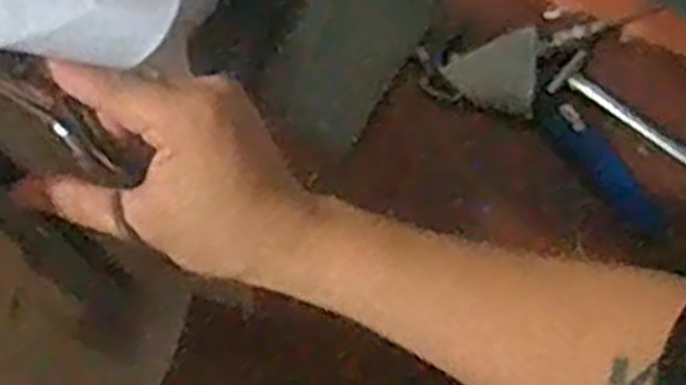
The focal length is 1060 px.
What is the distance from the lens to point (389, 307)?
0.505 m

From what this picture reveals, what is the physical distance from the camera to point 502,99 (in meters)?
0.906

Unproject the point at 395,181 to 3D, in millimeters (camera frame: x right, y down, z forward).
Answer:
(44, -10, 898)

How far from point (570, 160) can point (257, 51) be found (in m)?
0.283

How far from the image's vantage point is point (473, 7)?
3.083 feet

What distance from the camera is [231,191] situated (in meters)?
0.491

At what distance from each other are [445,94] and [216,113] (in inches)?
18.20

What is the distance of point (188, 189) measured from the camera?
1.602 feet

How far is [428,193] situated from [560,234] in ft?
0.377

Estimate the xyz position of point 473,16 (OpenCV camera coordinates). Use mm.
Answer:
(116, -158, 936)

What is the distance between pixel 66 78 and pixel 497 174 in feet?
1.624

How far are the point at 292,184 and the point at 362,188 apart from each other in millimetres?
384

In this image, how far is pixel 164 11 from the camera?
0.477m

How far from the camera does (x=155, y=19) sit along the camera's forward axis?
47.2 centimetres

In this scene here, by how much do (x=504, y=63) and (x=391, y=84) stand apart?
0.329ft

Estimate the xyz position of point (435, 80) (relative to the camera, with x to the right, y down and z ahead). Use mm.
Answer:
(80, -98, 914)

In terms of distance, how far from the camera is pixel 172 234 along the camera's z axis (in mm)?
493

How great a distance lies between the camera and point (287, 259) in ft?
1.649
